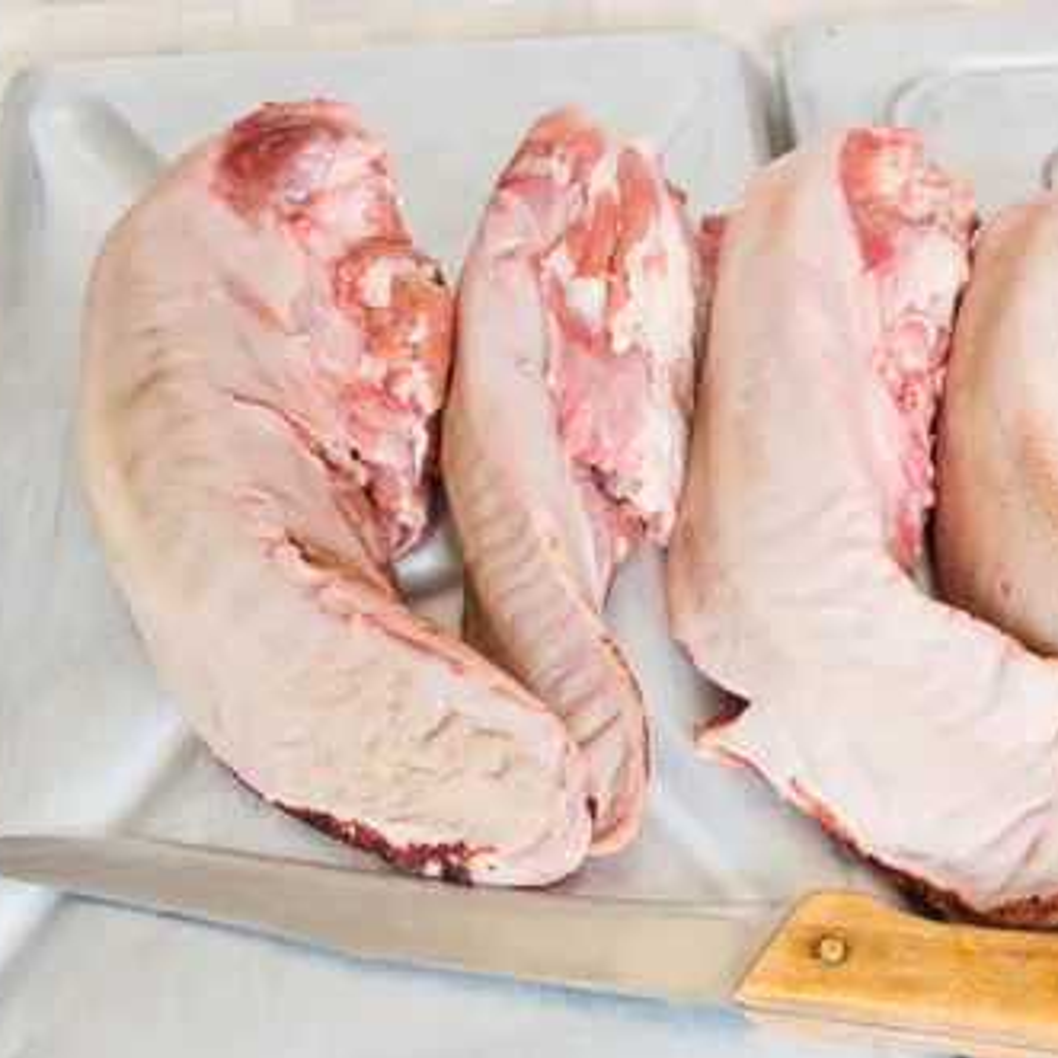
Prompt: Give me the difference in range between the surface at column 231, row 81 and the surface at column 679, row 704, the first being farther. (in mm)
Response: 117mm

Prompt: Please report the distance between the lens and the pale pink meat piece located at column 848, row 544. (in mm)
Response: 461mm

Prompt: Report the depth value at the surface at column 855, row 813. (in mm)
Response: 455mm

Prompt: Can you tell how far the surface at column 334, row 963 is from the camera, in mm?
Response: 448mm

Prompt: Measure the straight-line distance from the pale pink meat piece located at column 848, row 544 to the surface at column 334, row 963. (in mm)
Response: 121mm

Prompt: how far apart the surface at column 855, row 813 and the surface at column 679, row 704
(in mm)
Response: 50mm

